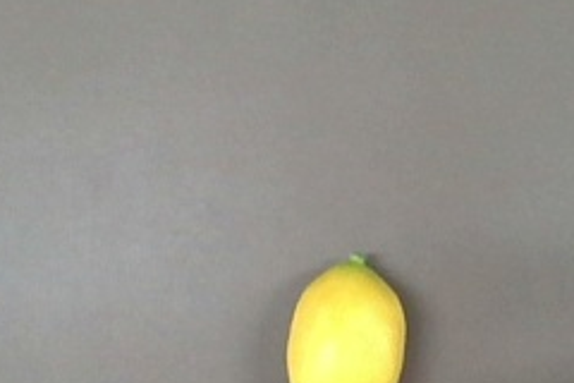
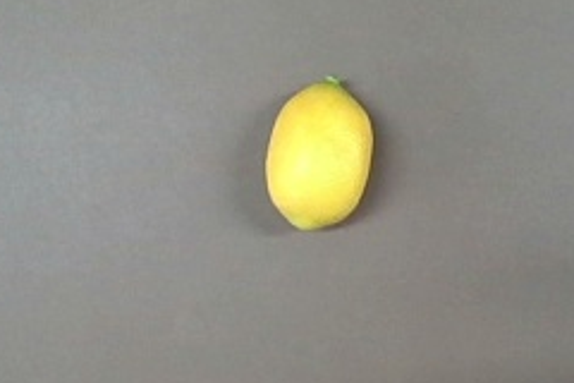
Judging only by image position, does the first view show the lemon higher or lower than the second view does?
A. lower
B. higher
A.
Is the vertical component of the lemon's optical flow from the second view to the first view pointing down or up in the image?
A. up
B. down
B.
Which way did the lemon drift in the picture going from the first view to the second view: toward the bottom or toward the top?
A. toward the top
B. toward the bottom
A.
